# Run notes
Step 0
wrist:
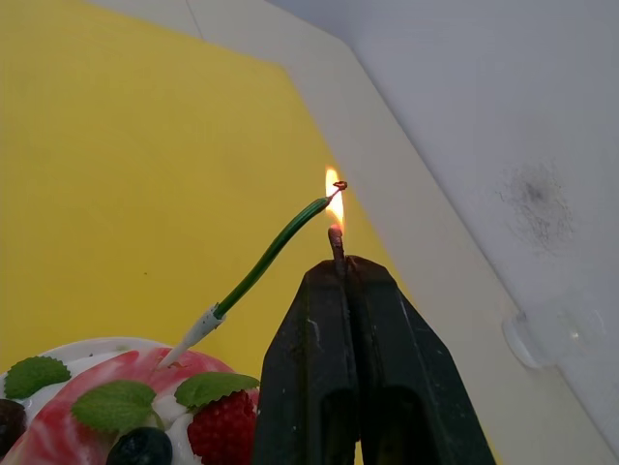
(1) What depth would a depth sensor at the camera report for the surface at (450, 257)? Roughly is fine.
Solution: around 51 cm
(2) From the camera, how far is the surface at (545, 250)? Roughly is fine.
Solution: around 55 cm
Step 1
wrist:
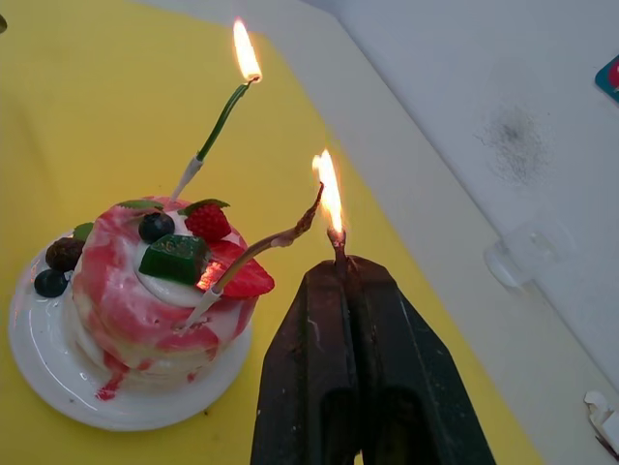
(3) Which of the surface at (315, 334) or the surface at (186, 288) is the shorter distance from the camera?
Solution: the surface at (315, 334)
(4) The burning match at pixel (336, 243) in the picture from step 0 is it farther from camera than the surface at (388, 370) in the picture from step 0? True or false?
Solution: true
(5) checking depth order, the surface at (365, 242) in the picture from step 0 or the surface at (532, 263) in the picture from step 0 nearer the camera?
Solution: the surface at (365, 242) in the picture from step 0
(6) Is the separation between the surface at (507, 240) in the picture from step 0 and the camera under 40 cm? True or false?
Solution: false
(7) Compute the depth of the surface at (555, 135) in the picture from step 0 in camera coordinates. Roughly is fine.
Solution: around 54 cm
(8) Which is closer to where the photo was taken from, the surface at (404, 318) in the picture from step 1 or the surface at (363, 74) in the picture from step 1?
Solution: the surface at (404, 318) in the picture from step 1
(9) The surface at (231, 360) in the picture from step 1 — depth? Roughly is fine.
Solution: around 21 cm
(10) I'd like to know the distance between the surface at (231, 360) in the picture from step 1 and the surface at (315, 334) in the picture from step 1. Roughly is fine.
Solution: around 16 cm
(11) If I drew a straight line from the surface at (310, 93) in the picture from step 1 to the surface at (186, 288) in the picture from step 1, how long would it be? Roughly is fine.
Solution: around 43 cm
